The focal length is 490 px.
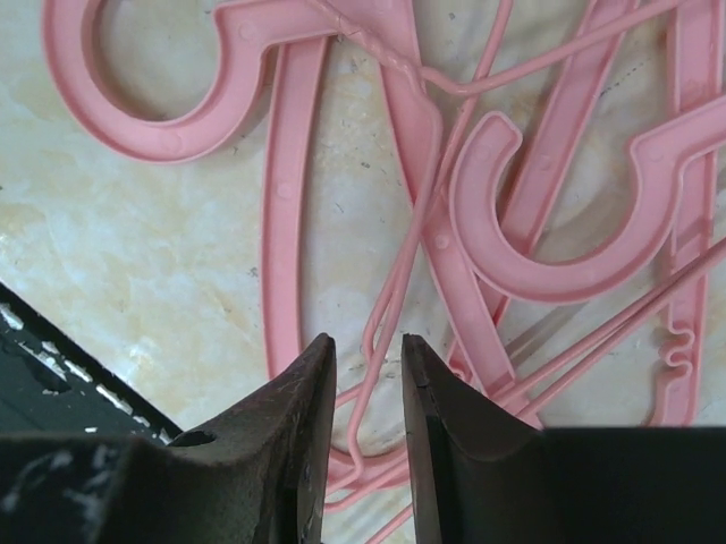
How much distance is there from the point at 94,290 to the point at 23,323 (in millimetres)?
40

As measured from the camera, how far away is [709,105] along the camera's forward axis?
0.164 meters

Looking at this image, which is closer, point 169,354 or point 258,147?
point 258,147

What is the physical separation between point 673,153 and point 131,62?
0.660 feet

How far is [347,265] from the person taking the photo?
20.3cm

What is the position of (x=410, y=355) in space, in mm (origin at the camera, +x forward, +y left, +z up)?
(122, -12, -21)

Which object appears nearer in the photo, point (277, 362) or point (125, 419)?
point (277, 362)

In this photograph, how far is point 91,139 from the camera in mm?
195

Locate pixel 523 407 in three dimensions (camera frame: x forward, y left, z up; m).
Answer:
(0.212, -0.071, -0.060)

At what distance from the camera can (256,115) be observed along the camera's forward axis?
18.8cm

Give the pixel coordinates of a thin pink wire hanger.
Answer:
(402, 272)

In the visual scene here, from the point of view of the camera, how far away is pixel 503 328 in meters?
0.204

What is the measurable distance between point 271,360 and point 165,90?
0.115 meters

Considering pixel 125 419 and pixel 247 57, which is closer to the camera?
pixel 247 57

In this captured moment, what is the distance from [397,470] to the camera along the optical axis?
214mm

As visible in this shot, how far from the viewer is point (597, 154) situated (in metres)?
0.181

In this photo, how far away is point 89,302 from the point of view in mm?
219

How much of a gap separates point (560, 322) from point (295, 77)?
0.143 meters
